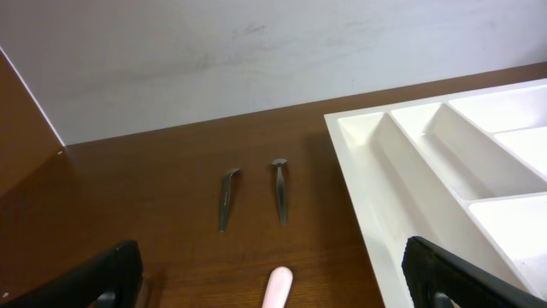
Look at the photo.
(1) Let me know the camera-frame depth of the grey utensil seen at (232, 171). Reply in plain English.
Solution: The grey utensil seen at (232, 171) is at a depth of 43.1 centimeters.
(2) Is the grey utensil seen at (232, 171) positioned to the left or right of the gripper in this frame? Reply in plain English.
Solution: The grey utensil seen at (232, 171) lies to the gripper's left.
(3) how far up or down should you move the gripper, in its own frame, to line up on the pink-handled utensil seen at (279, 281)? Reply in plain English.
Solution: The tool-frame vertical offset from the gripper line to the pink-handled utensil seen at (279, 281) comes out to 14.6 centimeters down.
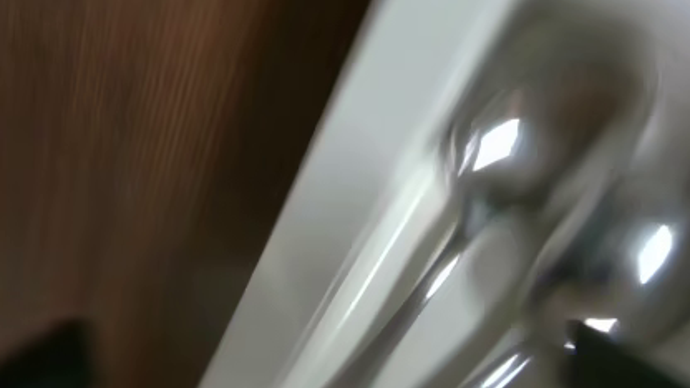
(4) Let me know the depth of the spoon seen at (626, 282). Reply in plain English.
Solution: The spoon seen at (626, 282) is at a depth of 15.6 centimeters.
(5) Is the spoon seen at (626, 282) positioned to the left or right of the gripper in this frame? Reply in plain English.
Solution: The spoon seen at (626, 282) lies to the gripper's right.
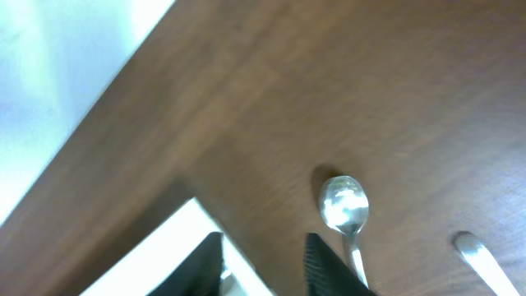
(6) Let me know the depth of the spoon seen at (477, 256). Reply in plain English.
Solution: The spoon seen at (477, 256) is at a depth of 24.2 centimeters.
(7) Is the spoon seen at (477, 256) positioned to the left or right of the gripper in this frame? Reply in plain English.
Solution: The spoon seen at (477, 256) lies to the gripper's right.
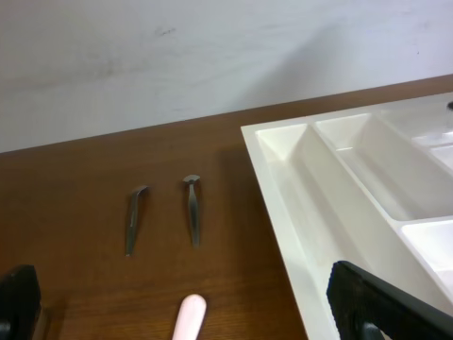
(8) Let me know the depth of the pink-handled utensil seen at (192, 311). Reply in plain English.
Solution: The pink-handled utensil seen at (192, 311) is at a depth of 25.7 centimeters.
